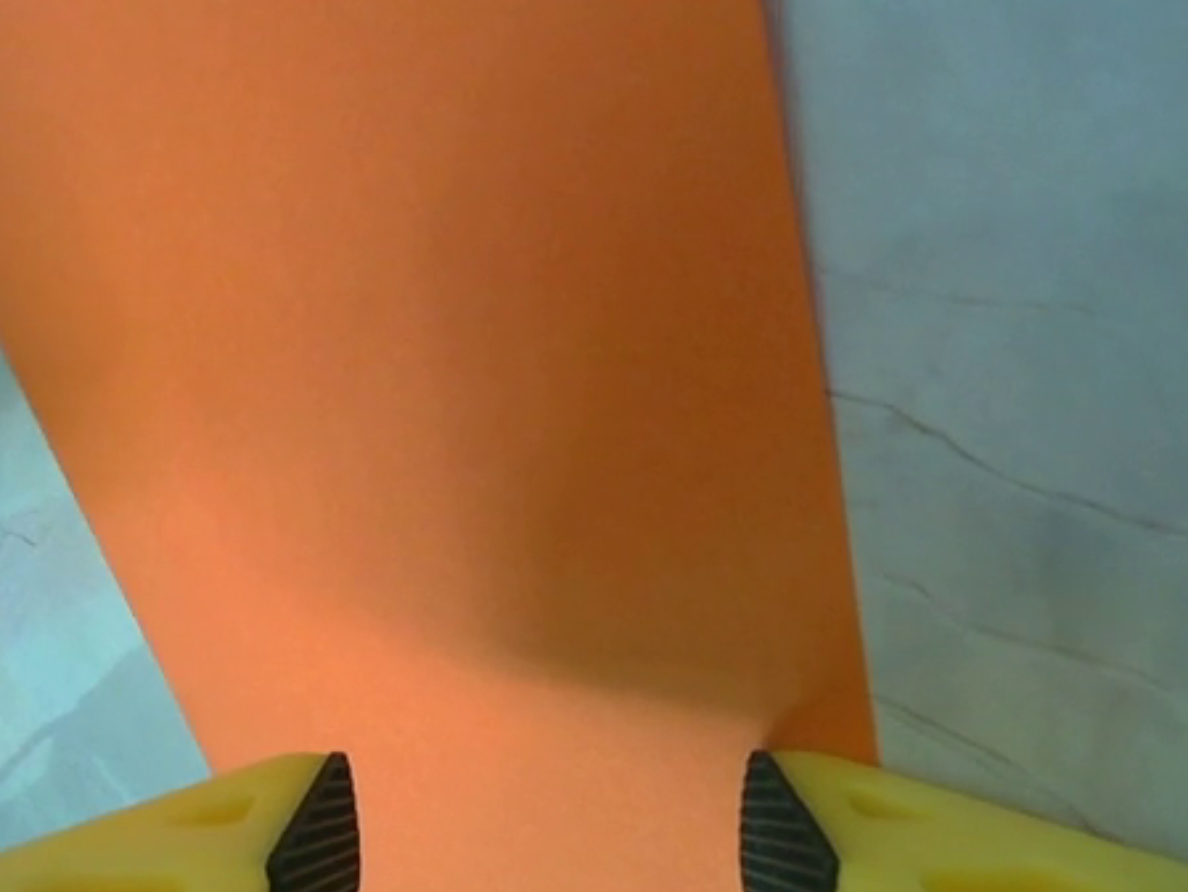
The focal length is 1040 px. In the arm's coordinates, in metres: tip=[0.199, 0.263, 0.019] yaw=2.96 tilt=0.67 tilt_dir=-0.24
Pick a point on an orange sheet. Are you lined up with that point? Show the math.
Orange sheet: at (329, 104)
Going straight down, the gripper lands at: (624, 732)
Gap right in the picture ≈ -0.031 m
Gap up in the picture ≈ 0.057 m
Picture right, in the arm's axes = (cos(yaw), sin(yaw)) = (cos(2.96), sin(2.96)) = (-0.984, 0.181)
Picture up, in the arm's axes = (-sin(yaw), cos(yaw)) = (-0.181, -0.984)
Move = gap right * picture right + gap up * picture up = -0.031 * (-0.984, 0.181) + 0.057 * (-0.181, -0.984) = (0.020, -0.062) m
Goal = tip + move = (0.199, 0.263) + (0.020, -0.062) = (0.219, 0.201) m
Distance to move = sqrt(0.020^2 + (-0.062)^2) = 0.065 m
Lined up (within 0.02 m)? 0.065 >= 0.02, so no
